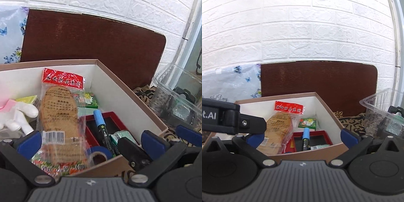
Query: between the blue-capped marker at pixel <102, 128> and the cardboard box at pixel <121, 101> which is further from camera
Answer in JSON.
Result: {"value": "cardboard box"}
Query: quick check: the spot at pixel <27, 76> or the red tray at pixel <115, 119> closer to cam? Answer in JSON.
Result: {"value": "spot at pixel <27, 76>"}
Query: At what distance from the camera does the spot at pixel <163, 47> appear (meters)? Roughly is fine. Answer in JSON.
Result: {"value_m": 0.56}
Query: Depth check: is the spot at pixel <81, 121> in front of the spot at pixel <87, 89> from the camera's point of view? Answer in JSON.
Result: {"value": true}
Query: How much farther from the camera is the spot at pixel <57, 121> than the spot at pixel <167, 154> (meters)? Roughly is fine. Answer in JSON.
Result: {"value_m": 0.21}
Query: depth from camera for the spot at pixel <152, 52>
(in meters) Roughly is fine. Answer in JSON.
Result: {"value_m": 0.55}
